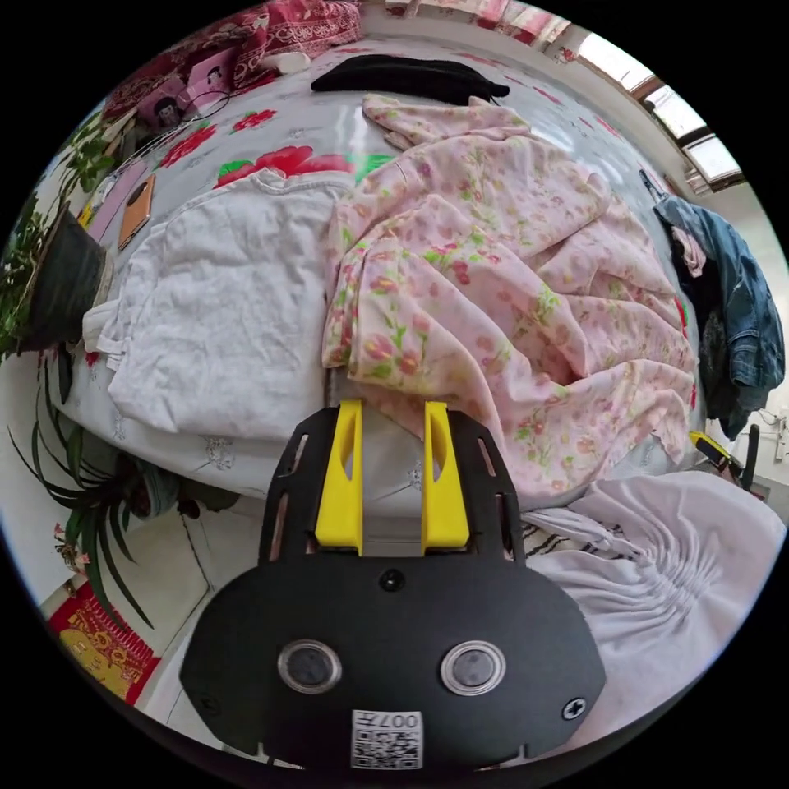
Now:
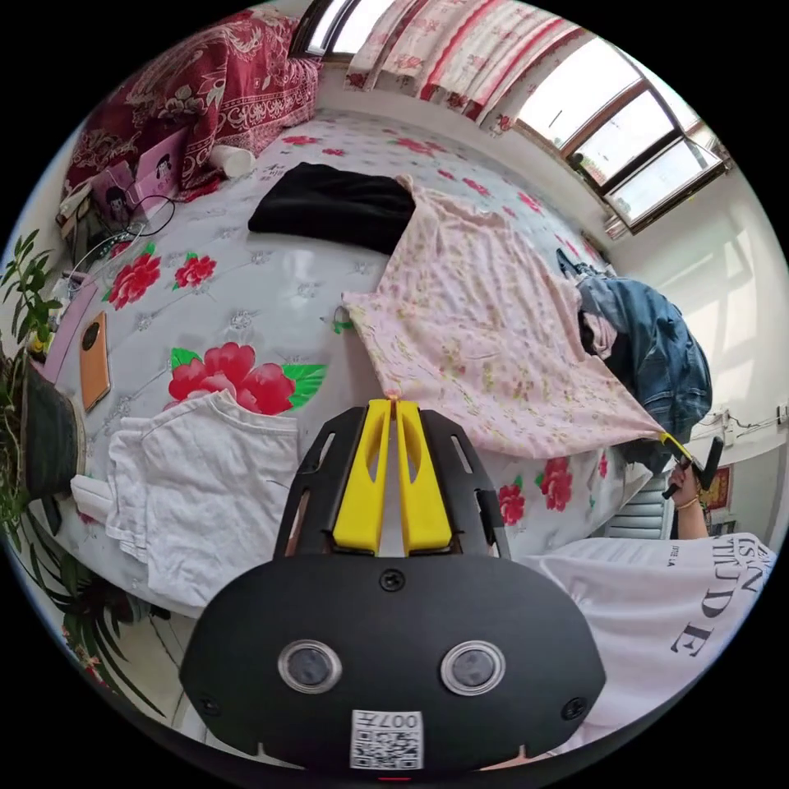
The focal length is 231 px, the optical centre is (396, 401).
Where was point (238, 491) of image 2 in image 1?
[261, 258]
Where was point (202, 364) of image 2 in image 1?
[253, 165]
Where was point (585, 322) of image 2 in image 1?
[674, 235]
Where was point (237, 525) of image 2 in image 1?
[245, 298]
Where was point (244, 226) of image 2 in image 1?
[306, 89]
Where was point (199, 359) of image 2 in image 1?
[250, 163]
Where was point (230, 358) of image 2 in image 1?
[285, 156]
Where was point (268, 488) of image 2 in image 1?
[300, 237]
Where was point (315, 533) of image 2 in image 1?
on the gripper
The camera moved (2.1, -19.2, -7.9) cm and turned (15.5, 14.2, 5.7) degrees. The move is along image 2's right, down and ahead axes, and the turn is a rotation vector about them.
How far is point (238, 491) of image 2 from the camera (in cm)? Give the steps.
In image 1: (261, 258)
Lens distortion: too large to triangulate
Estimated depth ≈ 24.2 cm
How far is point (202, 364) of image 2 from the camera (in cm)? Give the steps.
In image 1: (253, 165)
Lens distortion: too large to triangulate
Estimated depth ≈ 27.0 cm
